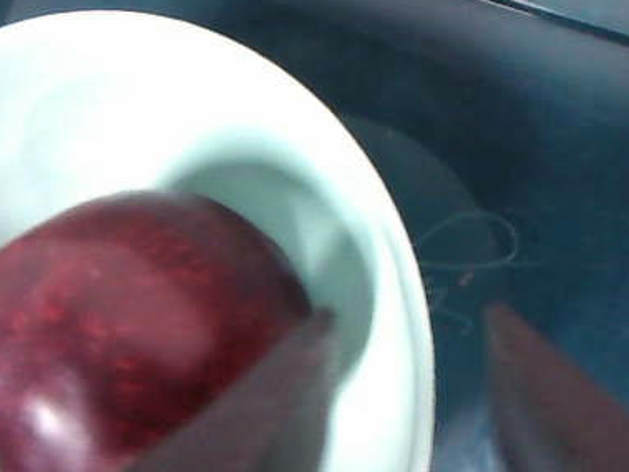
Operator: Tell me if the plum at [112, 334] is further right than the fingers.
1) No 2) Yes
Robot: 1
